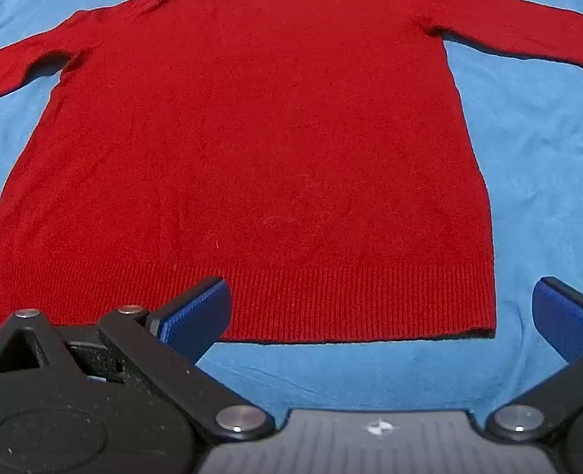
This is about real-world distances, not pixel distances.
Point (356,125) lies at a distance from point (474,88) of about 136 millimeters.
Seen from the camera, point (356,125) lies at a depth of 420 millimeters.
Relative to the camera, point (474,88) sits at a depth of 439 millimeters.
